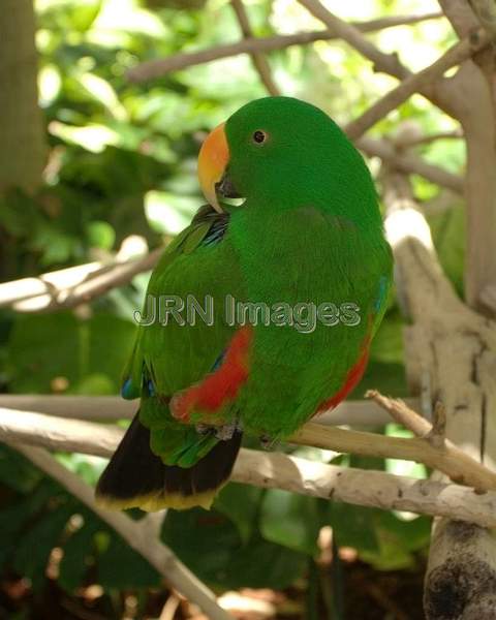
Query: In the real world, how wide is the eclectus parrot at <264, 271>, in centimeters?
Result: 15.7
Query: the bare branch at <260, 47> vs the eclectus parrot at <264, 271>, which is further away
Result: bare branch
